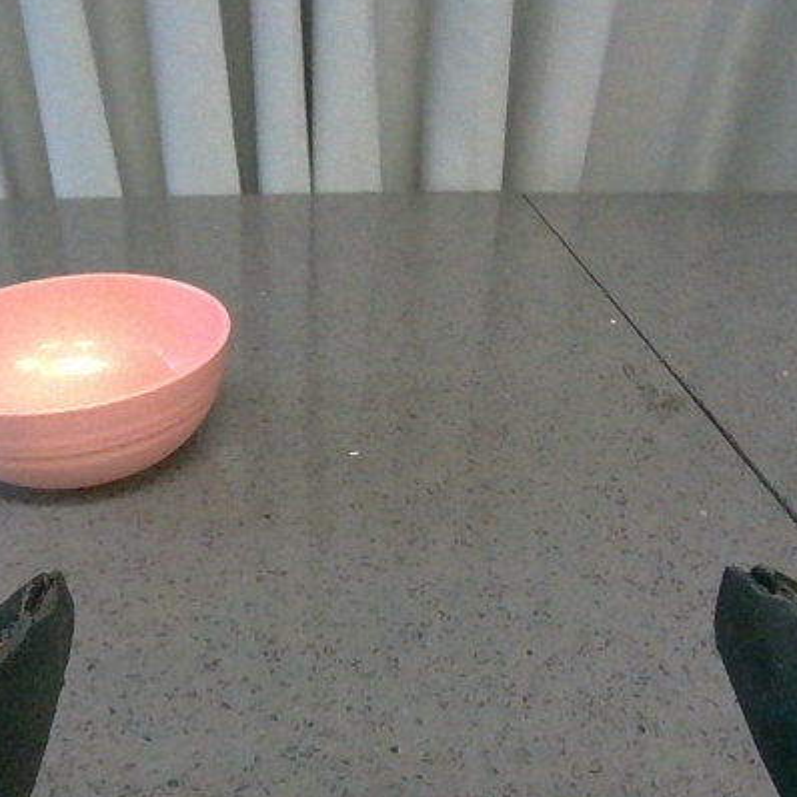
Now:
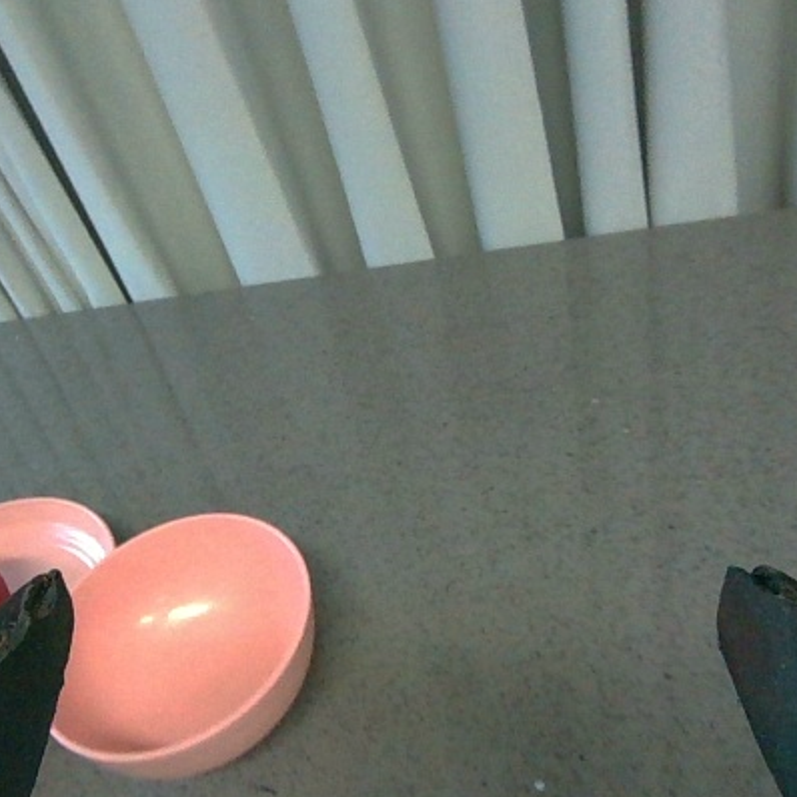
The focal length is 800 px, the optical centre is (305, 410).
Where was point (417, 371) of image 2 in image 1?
[89, 261]
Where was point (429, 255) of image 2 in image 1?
[118, 193]
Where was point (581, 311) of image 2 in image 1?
[246, 234]
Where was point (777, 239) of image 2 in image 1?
[407, 206]
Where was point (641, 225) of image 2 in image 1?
[306, 190]
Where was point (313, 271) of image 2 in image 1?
[0, 194]
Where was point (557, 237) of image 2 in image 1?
[235, 191]
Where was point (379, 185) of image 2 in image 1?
[75, 115]
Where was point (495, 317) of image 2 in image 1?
[170, 234]
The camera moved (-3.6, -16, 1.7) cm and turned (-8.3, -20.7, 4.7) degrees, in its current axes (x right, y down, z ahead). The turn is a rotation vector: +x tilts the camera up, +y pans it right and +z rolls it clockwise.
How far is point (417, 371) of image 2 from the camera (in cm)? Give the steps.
In image 1: (89, 261)
Lens distortion: small
With the camera's turn undone = (89, 261) rotated by (8.3, 20.7, -4.7) degrees = (365, 150)
Parallax in y = 150 − 371 = -221 px
Pixels from centre = 150 − 410 = -260 px
Depth = (focal length × move down − pixels from centre × move ahead) ÷ parallax = (800 × (-16) − (-260) × 1.7) ÷ (-221) = (-12800 − (-442)) ÷ (-221) = -12358 ÷ (-221) = 55.9 cm
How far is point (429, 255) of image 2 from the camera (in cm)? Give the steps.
In image 1: (118, 193)
Lens distortion: small
With the camera's turn undone = (118, 193) rotated by (8.3, 20.7, -4.7) degrees = (387, 73)
Parallax in y = 73 − 255 = -182 px
Pixels from centre = 73 − 410 = -337 px
Depth = (focal length × move down − pixels from centre × move ahead) ÷ parallax = (800 × (-16) − (-337) × 1.7) ÷ (-182) = (-12800 − (-572.9)) ÷ (-182) = -12227.1 ÷ (-182) = 67.2 cm
